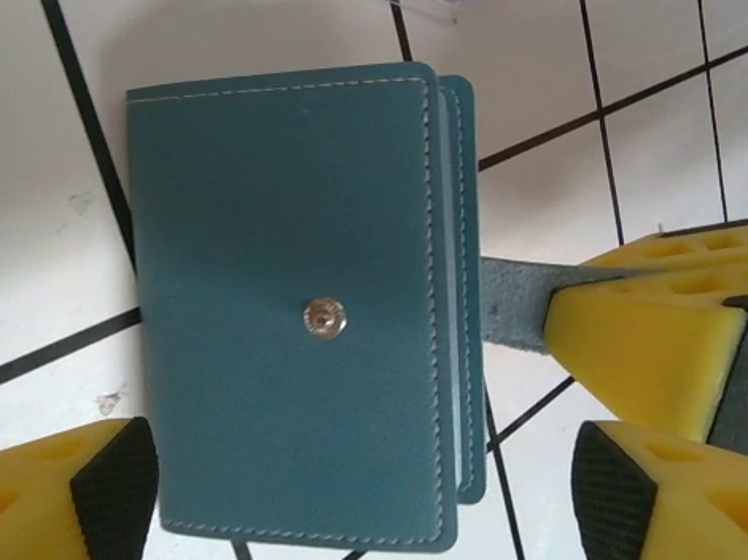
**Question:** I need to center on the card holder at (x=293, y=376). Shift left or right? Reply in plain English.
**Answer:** Relative to the gripper, the card holder is on the left.

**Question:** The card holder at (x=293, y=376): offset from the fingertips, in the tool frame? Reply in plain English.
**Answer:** Measured from the fingertips in gripper coordinates, the card holder at (x=293, y=376) lies 0.6 in to the left, 0.8 in down and 1.6 in forward.

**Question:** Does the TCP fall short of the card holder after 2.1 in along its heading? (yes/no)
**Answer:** No

